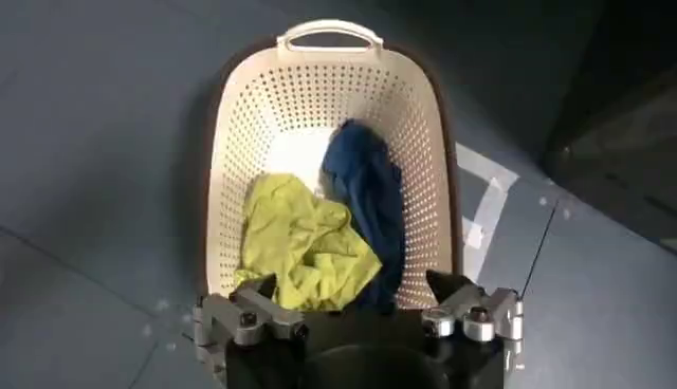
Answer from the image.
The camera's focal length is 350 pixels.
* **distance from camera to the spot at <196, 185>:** 660 mm.
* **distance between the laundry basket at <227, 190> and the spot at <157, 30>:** 469 mm.
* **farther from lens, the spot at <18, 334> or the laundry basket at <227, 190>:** The spot at <18, 334>.
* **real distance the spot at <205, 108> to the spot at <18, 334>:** 507 mm.
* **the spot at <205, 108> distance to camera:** 696 mm.
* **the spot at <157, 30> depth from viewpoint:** 733 mm.
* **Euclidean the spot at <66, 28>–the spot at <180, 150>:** 379 mm.
